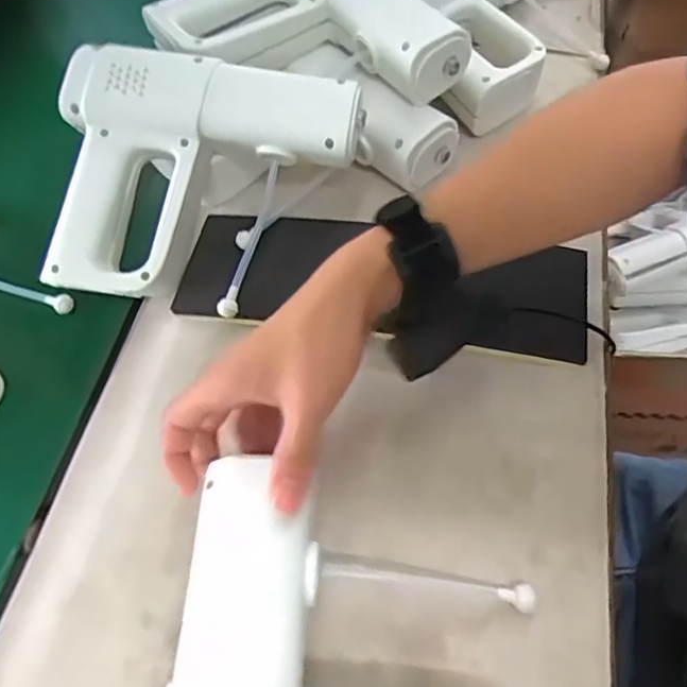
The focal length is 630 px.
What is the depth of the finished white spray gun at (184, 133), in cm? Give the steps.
Endpoints: (61, 113), (362, 113)
True size ≈ 22.5 cm
Apparent size = 362 - 61 = 301 px
Distance from the camera = focal length * true size / apparent size = 630 * 22.5 / 301 = 47.1 cm
